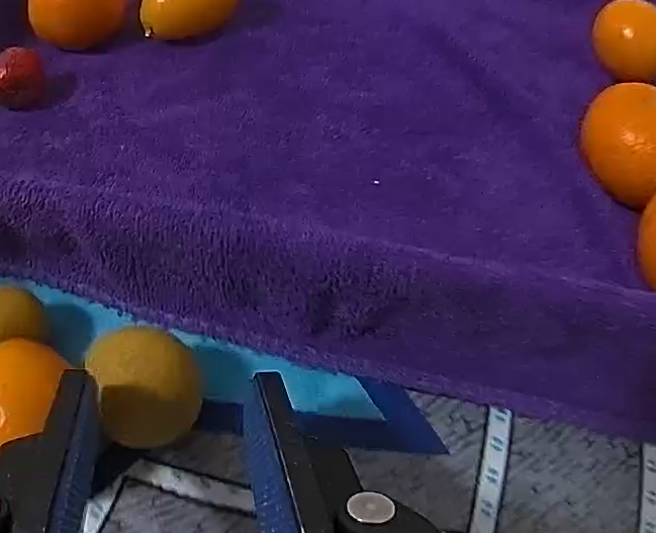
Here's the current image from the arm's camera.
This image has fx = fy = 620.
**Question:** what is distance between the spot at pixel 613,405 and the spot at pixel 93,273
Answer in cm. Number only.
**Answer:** 13.0

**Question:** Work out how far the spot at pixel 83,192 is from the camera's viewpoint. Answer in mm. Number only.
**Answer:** 135

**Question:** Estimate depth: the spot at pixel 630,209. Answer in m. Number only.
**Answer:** 0.172

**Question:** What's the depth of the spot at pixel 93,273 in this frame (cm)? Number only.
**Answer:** 14.5

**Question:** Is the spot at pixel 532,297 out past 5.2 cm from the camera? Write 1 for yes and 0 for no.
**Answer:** 1

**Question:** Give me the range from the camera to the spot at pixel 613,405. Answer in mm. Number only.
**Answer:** 134

